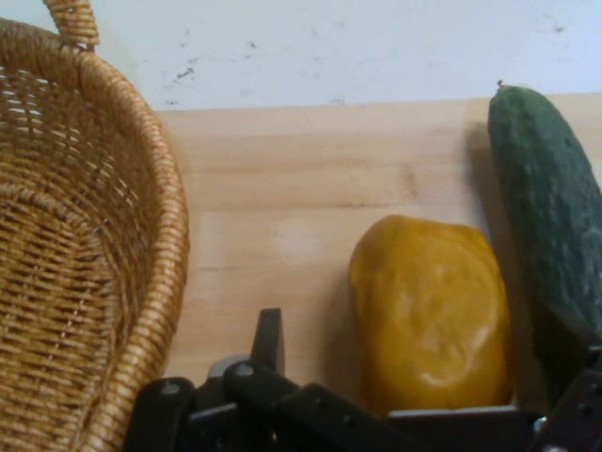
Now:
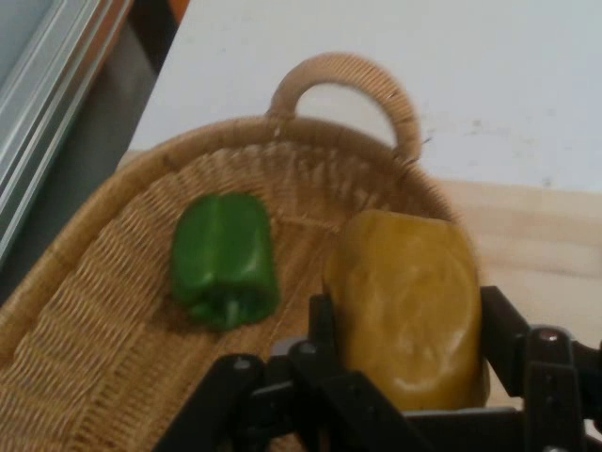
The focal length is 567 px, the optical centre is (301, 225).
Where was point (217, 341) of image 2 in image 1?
out of view
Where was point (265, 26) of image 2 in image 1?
out of view
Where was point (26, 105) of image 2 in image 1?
out of view
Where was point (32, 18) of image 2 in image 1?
out of view
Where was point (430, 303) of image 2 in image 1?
moved
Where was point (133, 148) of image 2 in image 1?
out of view
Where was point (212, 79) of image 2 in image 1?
out of view
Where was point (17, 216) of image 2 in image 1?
out of view
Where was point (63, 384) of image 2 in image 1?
out of view
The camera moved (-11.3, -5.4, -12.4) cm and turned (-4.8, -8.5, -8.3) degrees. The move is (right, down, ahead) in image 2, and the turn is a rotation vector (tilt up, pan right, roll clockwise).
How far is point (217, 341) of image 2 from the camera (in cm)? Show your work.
In image 1: out of view, so can't triangulate
Depth by eye ~ 38.1 cm
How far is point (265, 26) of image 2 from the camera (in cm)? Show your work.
In image 1: out of view, so can't triangulate
Depth by eye ~ 53.7 cm
